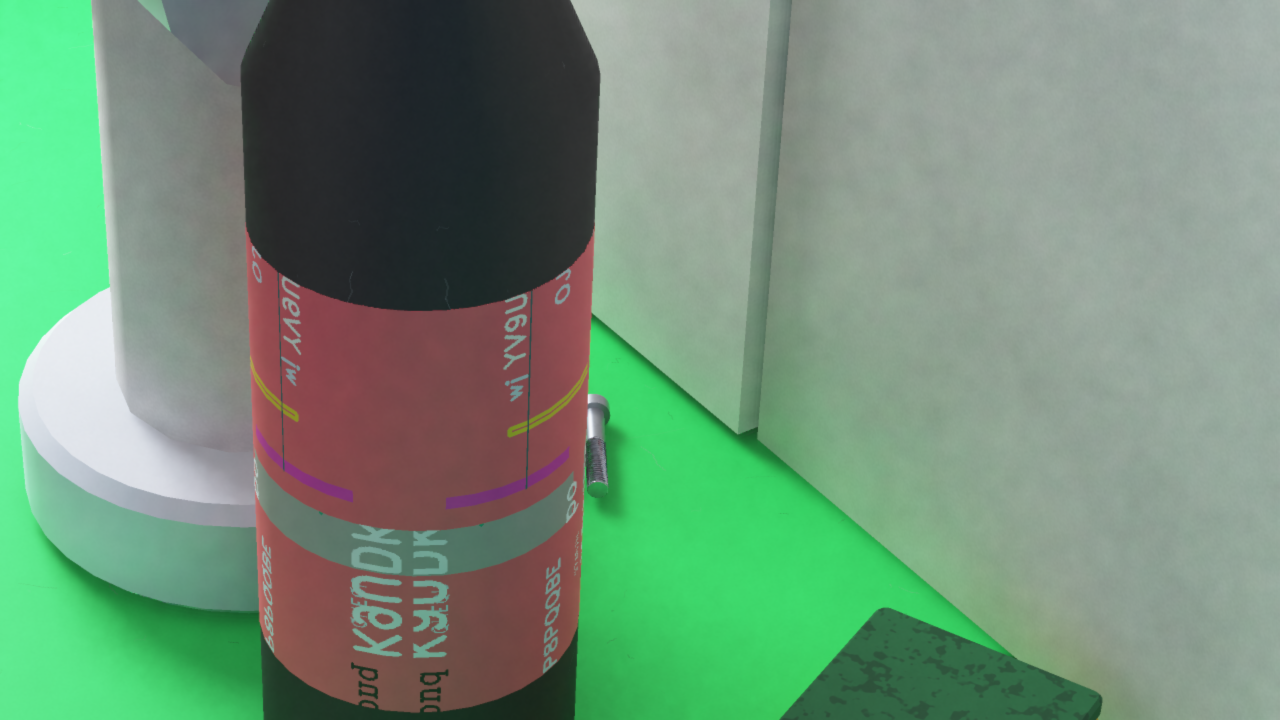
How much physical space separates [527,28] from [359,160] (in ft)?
0.142

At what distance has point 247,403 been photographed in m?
0.777

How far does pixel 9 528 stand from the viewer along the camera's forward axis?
812 millimetres

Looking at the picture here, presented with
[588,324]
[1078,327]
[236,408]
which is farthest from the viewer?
[236,408]

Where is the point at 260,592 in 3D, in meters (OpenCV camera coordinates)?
(-0.089, 0.054, 0.714)

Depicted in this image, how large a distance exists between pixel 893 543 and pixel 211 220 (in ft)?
0.667

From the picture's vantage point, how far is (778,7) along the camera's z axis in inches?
30.71

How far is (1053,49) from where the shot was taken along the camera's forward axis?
2.292ft

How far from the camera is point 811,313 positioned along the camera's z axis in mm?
816

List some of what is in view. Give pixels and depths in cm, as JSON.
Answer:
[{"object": "bolt", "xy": [597, 446], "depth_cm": 84.2}]

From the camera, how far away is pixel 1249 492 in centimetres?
68.8

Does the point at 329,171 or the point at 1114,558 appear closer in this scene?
the point at 329,171

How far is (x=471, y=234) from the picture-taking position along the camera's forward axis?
628 mm

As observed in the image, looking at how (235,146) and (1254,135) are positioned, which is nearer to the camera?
(1254,135)

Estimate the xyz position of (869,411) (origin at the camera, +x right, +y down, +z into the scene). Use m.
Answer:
(0.061, 0.014, 0.806)

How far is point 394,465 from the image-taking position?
65.9 centimetres

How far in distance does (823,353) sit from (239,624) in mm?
170

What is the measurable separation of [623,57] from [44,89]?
0.249 metres
